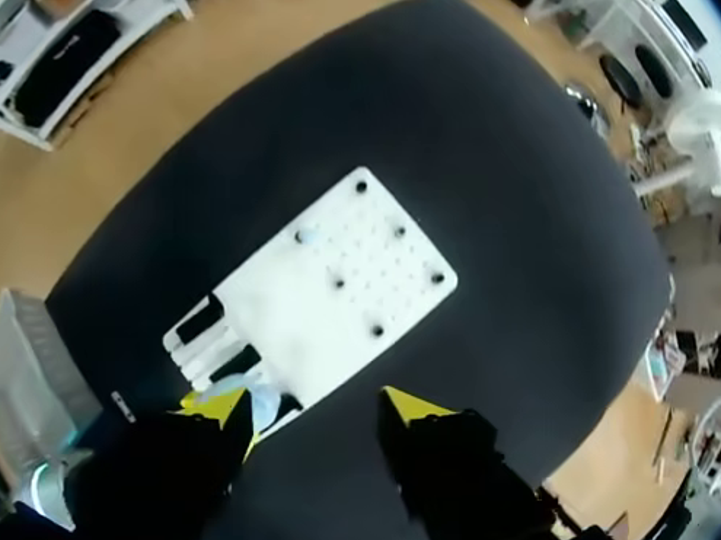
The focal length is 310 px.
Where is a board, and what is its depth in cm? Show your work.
Position in the image: (318, 291)
Edges: (257, 250), (360, 369)
Size in pixels = sqrt((360 - 257)**2 + (369 - 250)**2) = 157 px
Real size ~ 16.3 cm
Depth = focal length * real size / size in pixels = 310 * 16.3 / 157 = 32.2 cm
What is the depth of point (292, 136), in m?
0.330
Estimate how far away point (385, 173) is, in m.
0.322
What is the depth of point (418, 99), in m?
0.325
